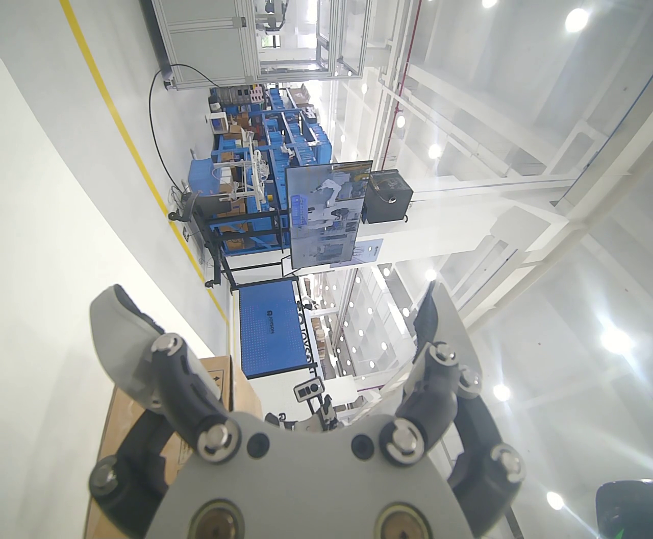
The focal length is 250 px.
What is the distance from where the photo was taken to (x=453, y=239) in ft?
13.324

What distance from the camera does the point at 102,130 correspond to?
1.283 metres

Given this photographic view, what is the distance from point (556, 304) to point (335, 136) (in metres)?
5.677

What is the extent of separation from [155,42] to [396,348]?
22.648ft

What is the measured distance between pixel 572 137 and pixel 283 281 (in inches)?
203.02

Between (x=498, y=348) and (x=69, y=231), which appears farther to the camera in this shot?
(x=498, y=348)

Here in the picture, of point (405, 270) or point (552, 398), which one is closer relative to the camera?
point (552, 398)

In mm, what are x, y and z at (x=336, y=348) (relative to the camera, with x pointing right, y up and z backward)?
(678, -2028, -6670)

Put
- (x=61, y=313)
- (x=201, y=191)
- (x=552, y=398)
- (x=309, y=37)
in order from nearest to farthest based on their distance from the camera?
(x=61, y=313)
(x=201, y=191)
(x=309, y=37)
(x=552, y=398)

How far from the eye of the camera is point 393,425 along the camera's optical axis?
6.2 cm

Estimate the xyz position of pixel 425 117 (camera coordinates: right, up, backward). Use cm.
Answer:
(224.6, 309.6, -468.8)

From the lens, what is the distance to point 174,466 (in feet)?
0.870

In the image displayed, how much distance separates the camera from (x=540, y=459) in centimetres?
400.3

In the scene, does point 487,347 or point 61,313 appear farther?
point 487,347

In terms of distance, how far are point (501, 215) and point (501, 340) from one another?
2750 millimetres

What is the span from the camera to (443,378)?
77 millimetres

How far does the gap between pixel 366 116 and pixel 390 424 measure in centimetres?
647.0

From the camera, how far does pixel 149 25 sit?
77.65 inches

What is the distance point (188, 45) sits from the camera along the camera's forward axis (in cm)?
211.1

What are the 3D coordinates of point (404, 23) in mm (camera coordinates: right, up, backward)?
(1693, 4562, -4134)

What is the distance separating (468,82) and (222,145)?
444.6cm

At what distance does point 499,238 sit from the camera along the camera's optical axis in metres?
4.126

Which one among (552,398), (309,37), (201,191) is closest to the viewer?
(201,191)
